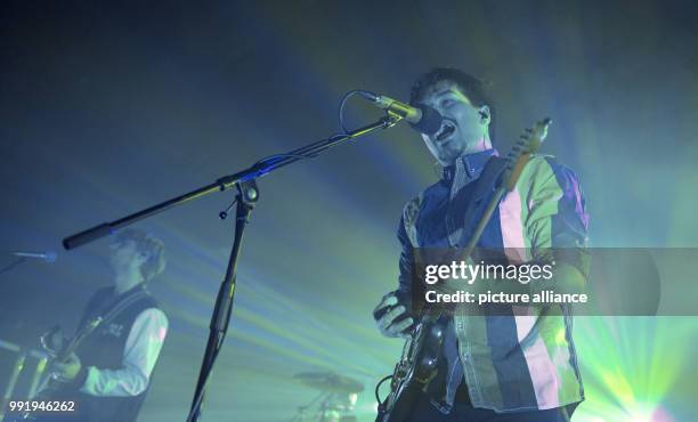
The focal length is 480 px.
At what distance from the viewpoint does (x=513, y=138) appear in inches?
183

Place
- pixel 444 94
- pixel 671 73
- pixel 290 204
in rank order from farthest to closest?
pixel 290 204 → pixel 671 73 → pixel 444 94

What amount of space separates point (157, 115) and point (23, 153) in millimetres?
2013

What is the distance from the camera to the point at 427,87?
3.03m

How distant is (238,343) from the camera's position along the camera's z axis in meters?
7.64

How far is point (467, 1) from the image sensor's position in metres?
3.71

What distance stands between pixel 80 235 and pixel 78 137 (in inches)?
180

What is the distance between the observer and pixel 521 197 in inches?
84.9

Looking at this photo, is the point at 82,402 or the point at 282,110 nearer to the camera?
the point at 82,402

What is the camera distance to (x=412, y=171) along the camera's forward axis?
5.12 meters

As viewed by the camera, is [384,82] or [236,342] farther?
[236,342]

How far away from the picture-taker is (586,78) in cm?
388

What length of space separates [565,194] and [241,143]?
4.01 meters

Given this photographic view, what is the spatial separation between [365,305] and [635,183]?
3854mm

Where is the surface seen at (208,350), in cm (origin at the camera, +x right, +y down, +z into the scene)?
(-49, 49, 169)

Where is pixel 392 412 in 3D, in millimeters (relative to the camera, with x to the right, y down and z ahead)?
(181, 831, 2002)

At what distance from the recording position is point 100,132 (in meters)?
5.48

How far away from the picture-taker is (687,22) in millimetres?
3408

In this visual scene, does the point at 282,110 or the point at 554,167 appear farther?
the point at 282,110

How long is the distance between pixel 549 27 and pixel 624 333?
3.41 m

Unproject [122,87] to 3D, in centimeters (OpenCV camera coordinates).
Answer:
(-231, -127, 496)

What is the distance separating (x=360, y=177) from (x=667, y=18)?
10.0 ft

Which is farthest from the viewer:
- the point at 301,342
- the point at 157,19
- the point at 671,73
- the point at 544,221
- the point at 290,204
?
the point at 301,342
